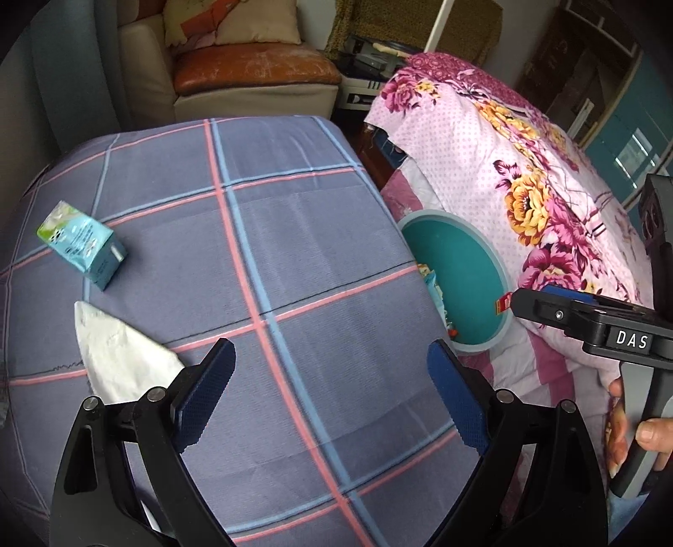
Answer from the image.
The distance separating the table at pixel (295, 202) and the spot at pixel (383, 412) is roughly 216 mm.
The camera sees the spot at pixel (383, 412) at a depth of 180 mm.
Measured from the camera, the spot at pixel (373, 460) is 160 mm away.
